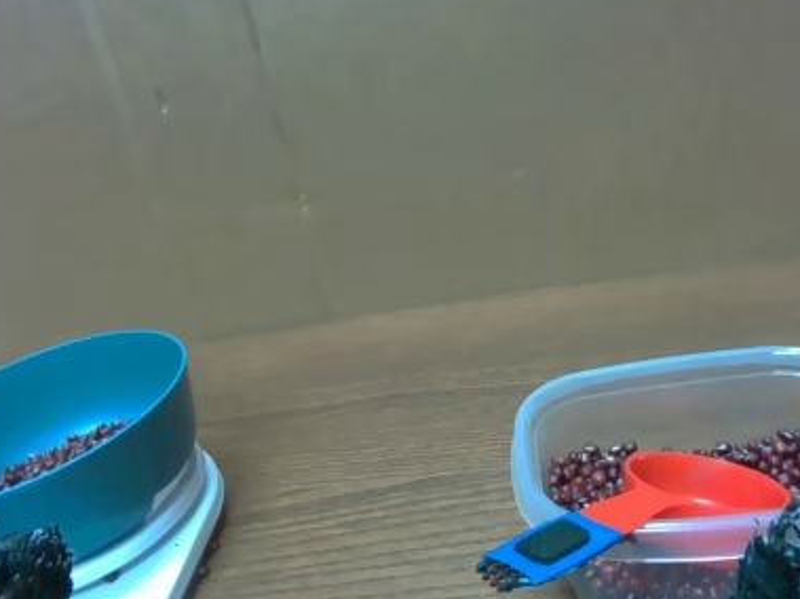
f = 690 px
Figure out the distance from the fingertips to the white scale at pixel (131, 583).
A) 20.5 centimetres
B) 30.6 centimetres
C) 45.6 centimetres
B
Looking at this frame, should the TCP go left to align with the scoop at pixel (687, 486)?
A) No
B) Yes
A
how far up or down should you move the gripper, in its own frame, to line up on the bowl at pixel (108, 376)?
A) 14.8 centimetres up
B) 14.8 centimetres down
B
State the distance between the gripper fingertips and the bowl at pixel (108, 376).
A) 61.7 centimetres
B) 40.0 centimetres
B
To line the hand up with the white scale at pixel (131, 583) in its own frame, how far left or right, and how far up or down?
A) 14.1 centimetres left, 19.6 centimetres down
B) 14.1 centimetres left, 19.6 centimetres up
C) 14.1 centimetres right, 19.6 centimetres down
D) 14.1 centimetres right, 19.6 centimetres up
A
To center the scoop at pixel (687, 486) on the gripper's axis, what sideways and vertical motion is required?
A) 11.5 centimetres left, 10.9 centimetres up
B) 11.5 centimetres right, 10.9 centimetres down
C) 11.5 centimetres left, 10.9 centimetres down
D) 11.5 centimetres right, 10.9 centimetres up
B
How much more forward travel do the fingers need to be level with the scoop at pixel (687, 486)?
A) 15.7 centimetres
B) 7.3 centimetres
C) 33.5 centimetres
A
